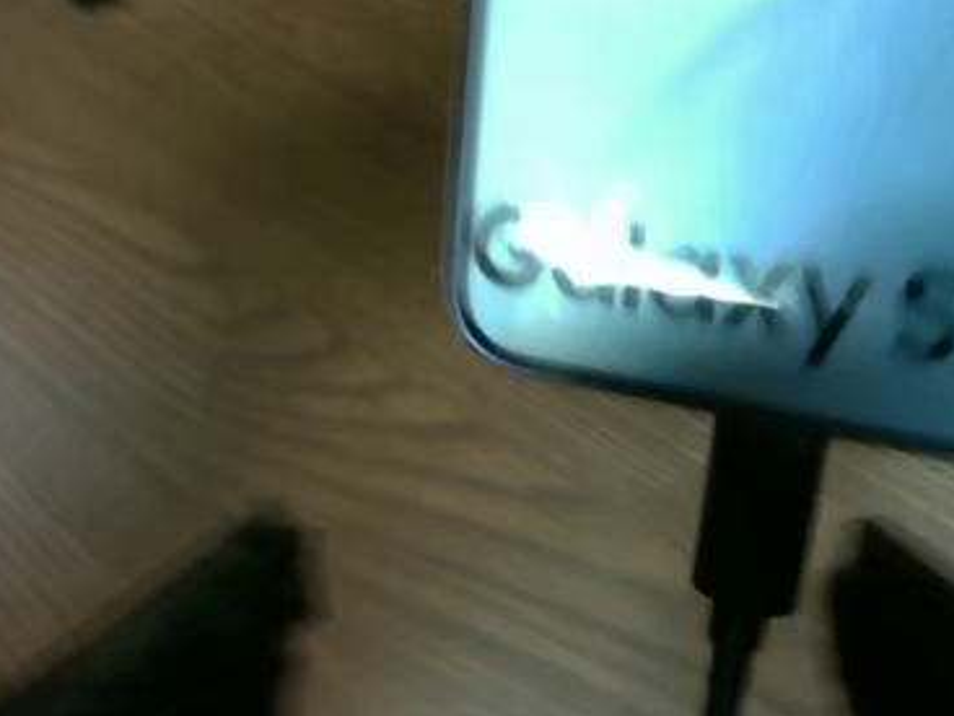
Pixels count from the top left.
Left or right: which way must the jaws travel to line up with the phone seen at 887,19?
right
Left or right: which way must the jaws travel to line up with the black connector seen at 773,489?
right
